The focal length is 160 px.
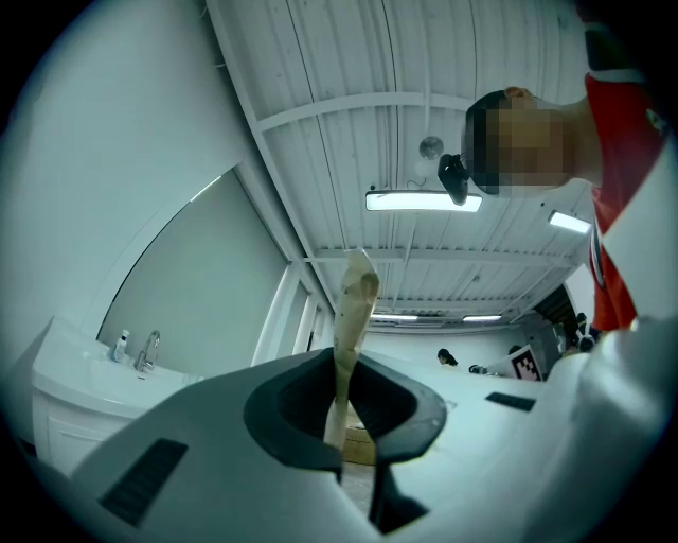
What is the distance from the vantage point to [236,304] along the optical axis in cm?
145.0

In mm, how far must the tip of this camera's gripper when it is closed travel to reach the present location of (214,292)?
1548

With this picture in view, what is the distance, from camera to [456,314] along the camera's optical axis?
3.808 meters

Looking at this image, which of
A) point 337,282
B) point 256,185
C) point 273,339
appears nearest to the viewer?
point 256,185

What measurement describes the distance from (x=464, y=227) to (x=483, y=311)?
10.569 feet

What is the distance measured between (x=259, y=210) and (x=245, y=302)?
105.2 centimetres

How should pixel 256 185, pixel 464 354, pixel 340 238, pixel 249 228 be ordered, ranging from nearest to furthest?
pixel 256 185, pixel 249 228, pixel 340 238, pixel 464 354

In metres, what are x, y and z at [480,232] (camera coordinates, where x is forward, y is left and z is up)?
(1.791, -1.990, 0.553)

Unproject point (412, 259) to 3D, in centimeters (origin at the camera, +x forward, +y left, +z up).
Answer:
(217.8, -105.6, 18.3)

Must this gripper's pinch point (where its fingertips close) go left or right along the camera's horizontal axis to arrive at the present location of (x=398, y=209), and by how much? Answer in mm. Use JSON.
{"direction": "right", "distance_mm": 584}

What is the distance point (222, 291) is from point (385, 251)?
2.103m

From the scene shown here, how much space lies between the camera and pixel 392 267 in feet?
8.902

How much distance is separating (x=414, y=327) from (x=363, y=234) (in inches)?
136.35

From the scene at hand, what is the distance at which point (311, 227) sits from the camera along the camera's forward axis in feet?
7.388

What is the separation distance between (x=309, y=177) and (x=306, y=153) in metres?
0.277

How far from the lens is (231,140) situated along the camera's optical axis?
99.3cm

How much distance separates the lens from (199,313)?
103.3 centimetres

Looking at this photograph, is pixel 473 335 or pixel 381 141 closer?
pixel 381 141

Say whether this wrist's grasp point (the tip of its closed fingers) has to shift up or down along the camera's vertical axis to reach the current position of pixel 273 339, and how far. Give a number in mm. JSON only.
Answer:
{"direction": "down", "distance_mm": 779}

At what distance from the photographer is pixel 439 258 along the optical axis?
2.102 metres

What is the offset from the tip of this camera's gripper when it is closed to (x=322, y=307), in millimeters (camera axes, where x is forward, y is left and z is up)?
(3497, 391, -754)

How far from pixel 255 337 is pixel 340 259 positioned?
5.215 ft

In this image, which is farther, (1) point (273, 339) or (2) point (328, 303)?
(2) point (328, 303)

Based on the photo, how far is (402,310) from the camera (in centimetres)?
377.8

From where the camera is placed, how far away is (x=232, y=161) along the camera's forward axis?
1.066 metres

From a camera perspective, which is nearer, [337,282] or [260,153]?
[260,153]

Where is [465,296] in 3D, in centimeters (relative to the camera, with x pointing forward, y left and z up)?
(311.6, -292.0, -56.6)
